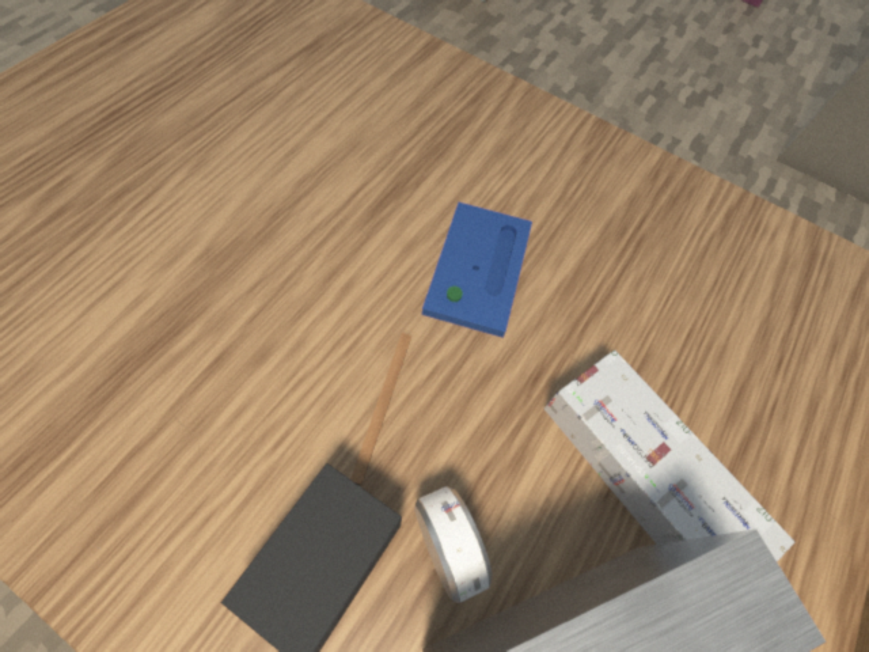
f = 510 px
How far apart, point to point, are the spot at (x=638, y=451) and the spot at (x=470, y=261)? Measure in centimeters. Around 27 cm
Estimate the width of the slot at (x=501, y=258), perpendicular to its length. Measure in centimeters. Around 2 cm
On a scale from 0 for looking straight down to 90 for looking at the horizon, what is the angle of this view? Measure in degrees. Around 27°
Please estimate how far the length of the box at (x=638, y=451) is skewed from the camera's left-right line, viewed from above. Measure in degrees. Around 54°
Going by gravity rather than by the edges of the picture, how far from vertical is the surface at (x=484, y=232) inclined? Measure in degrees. Around 90°
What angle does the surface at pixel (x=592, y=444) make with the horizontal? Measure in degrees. Around 90°
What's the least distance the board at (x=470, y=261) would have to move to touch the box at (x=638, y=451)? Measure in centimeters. Around 9 cm
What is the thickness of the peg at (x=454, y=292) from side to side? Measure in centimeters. Around 2 cm
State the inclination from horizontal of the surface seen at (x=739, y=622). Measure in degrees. Around 0°
